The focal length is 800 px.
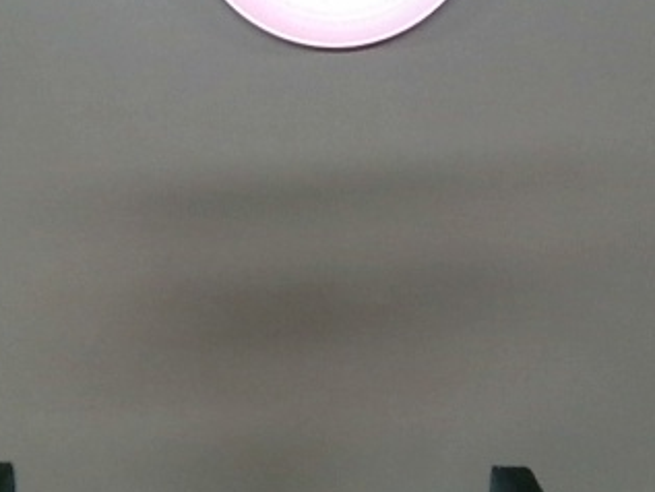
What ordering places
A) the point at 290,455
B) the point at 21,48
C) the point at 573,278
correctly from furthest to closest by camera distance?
the point at 290,455, the point at 573,278, the point at 21,48

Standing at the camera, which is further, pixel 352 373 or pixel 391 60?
pixel 352 373

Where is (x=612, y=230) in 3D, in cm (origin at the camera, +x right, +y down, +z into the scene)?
(20.3, -1.2, 57.8)

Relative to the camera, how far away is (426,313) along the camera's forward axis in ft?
1.959

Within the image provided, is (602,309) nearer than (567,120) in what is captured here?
No

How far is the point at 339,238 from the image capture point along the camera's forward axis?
581 millimetres

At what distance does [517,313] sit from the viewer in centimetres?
59.7

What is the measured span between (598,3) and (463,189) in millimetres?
155

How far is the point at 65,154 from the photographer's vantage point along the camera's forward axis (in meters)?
0.564

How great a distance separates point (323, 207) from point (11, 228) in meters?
0.229

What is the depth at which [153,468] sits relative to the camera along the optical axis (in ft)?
2.093

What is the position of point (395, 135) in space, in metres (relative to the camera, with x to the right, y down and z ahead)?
(0.047, -0.078, 0.559)

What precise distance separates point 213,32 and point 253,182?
10.9 centimetres

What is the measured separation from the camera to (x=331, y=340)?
1.982 ft

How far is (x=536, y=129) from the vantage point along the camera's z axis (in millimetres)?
557

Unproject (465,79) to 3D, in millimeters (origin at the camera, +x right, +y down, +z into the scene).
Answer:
(95, -115, 547)

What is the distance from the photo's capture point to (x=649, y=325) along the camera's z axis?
59.9cm

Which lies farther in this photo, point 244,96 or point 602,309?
point 602,309

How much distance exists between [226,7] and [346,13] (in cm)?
8.2

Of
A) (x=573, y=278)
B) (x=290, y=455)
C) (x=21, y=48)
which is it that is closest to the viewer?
(x=21, y=48)

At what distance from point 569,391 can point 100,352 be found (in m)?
0.354

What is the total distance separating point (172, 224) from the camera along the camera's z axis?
57.9 cm

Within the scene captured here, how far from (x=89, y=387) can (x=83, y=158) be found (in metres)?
0.179
